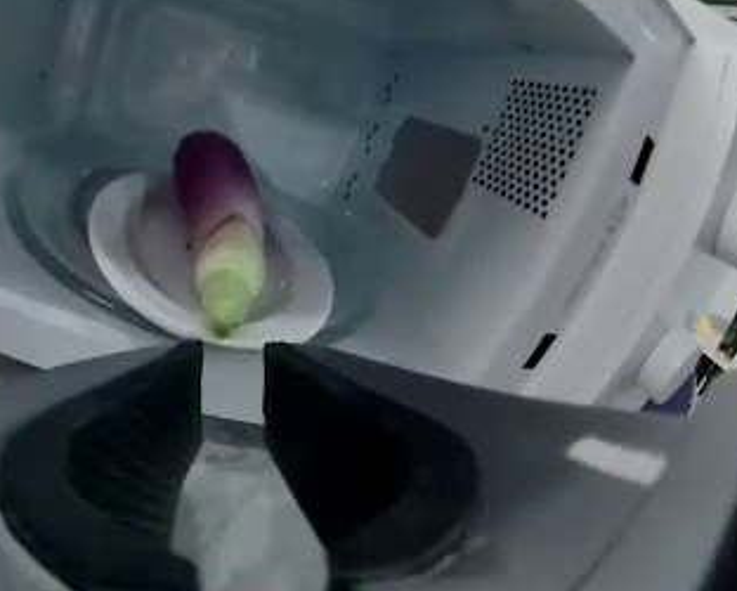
Depth estimate for the point at [511, 39], please. Measure in meters.
0.167 m.
Tell me which of the point at [565, 161] and the point at [438, 206] is more distant from the lens.
The point at [438, 206].
Would you say the point at [419, 204] or the point at [312, 176] is farther from the camera?
The point at [312, 176] sits farther back.
Estimate the real-world distance between the point at [438, 206] and the point at [511, 221]. Measure in meters.
I get 0.059 m.
Is the camera closer to the point at [511, 221] than to the point at [372, 206]?
yep
Find the real distance, not the image one, between the point at [372, 206] and the point at [419, 204]. Measure in meters.
Best guess: 0.061 m.
